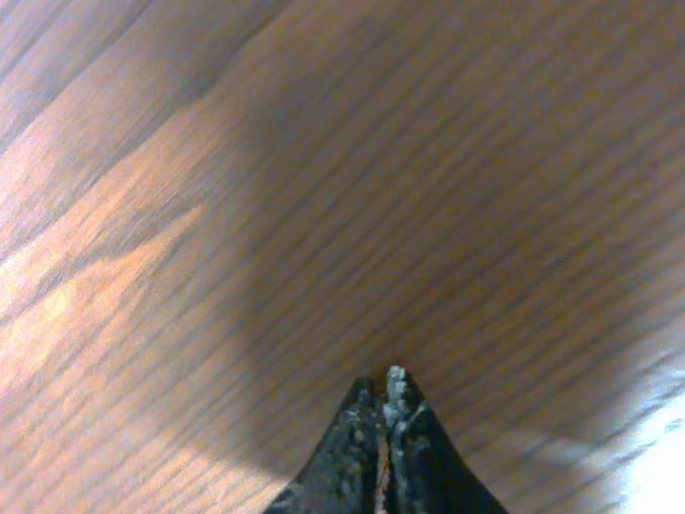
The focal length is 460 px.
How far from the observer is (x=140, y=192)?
0.391 feet

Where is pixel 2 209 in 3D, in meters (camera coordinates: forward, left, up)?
(0.137, 0.095, 0.013)

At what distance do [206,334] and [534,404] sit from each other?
2.98 inches

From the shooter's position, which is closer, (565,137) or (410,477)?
(410,477)

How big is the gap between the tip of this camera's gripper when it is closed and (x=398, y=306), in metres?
0.03

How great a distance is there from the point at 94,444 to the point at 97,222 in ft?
0.20

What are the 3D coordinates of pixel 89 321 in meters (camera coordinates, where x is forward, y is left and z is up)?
(0.128, 0.067, -0.017)

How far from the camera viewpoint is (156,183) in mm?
117

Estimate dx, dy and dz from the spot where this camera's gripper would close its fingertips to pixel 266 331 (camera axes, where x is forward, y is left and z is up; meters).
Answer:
(0.014, 0.025, 0.017)

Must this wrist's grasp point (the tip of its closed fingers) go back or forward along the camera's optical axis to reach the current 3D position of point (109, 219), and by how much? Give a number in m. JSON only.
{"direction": "forward", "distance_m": 0.029}

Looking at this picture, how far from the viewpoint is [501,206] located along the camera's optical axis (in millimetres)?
88

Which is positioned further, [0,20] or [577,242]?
[0,20]

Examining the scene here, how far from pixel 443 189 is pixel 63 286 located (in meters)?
0.10

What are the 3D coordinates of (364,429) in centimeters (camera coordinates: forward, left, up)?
(7.4, -0.4, -2.7)

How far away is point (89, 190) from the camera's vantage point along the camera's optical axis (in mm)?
125

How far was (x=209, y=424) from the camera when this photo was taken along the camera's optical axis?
11.5 centimetres

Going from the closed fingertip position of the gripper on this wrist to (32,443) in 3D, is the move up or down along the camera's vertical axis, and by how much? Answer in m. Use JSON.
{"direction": "down", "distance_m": 0.018}

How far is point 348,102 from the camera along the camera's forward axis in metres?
0.10

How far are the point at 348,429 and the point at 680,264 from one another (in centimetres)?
6.4

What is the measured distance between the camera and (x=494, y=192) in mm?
88

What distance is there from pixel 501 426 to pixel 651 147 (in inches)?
2.33

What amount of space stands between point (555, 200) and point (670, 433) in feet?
0.15

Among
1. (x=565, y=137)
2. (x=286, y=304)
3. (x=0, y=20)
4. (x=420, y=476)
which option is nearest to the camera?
(x=420, y=476)

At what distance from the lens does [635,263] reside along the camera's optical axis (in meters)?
0.08

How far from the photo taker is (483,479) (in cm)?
9.2

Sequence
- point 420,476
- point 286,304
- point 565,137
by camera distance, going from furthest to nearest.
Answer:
point 286,304
point 565,137
point 420,476

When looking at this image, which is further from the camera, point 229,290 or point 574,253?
point 229,290
